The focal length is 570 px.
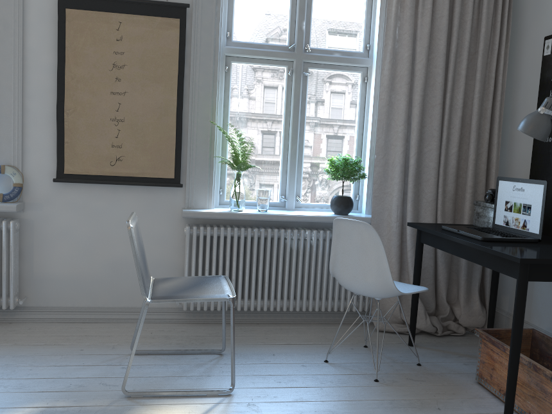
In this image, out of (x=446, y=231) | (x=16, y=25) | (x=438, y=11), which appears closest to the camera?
(x=446, y=231)

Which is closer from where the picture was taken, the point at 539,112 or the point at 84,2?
the point at 539,112

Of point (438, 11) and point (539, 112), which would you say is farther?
point (438, 11)

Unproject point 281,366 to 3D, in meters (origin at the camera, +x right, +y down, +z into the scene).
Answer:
(0.03, 0.86, 3.04)

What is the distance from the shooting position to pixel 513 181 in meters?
3.10

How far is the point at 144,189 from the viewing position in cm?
363

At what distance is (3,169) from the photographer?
341 centimetres

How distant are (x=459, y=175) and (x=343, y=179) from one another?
79 centimetres

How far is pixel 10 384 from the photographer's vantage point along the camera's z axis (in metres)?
2.63

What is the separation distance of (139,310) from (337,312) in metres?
1.33

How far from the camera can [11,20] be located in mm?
3373

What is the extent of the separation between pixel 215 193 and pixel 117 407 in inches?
65.6

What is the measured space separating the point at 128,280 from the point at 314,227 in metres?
1.28

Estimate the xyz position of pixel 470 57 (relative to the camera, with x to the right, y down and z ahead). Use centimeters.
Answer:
(126, -97, 372)

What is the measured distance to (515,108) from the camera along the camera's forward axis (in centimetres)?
378

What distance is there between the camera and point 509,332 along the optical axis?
2.99 meters

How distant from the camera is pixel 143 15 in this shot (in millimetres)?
3476

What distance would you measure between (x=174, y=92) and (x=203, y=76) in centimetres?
21

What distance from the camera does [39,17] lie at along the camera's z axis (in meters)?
3.42

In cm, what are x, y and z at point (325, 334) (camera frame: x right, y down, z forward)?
(31, 82, 364)

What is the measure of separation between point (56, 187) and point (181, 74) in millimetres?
1049

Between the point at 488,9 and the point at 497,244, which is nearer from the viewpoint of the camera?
the point at 497,244

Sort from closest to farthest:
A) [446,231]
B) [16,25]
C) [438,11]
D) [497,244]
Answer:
[497,244]
[446,231]
[16,25]
[438,11]
